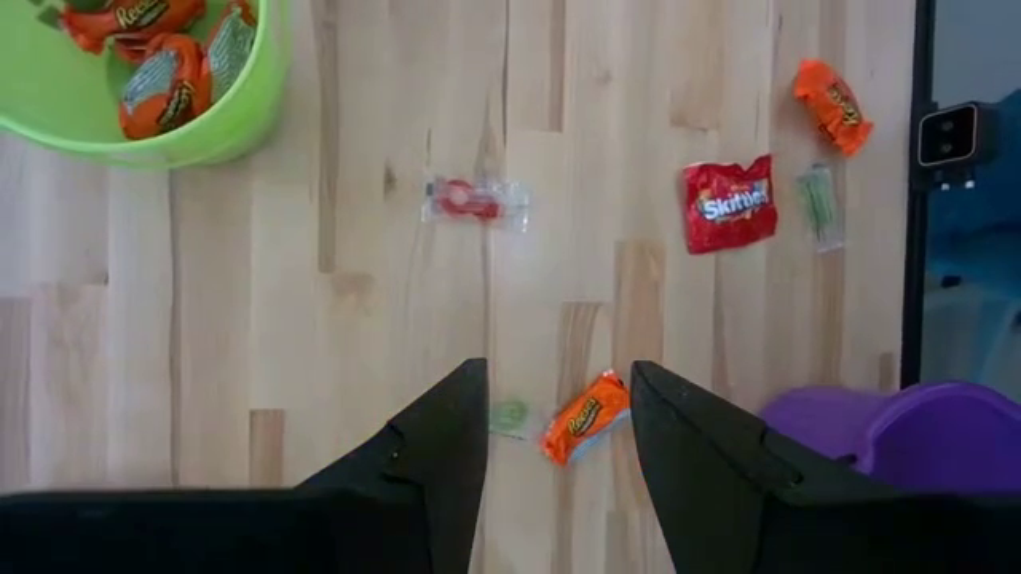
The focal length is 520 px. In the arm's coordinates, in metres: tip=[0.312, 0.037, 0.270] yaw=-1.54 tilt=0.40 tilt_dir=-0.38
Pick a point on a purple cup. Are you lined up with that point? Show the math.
Purple cup: pixel (910, 439)
Where the gripper would land: (467, 324)
Gap right in the image ≈ 0.324 m
Gap up in the image ≈ -0.087 m
Image right, in the arm's axes = (cos(yaw), sin(yaw)) = (cos(-1.54), sin(-1.54)) = (0.031, -1.000)
Image up, in the arm's axes = (-sin(yaw), cos(yaw)) = (1.000, 0.031)
Move = gap right × image right + gap up × image up = 0.324 × (0.031, -1.000) + (-0.087) × (1.000, 0.031) = (-0.077, -0.327) m
Goal = tip + move = (0.312, 0.037) + (-0.077, -0.327) = (0.235, -0.290) m
Length of the move = √((-0.077)² + (-0.327)²) = 0.336 m
Lined up (within 0.02 m)? 0.336 ≥ 0.02, so no
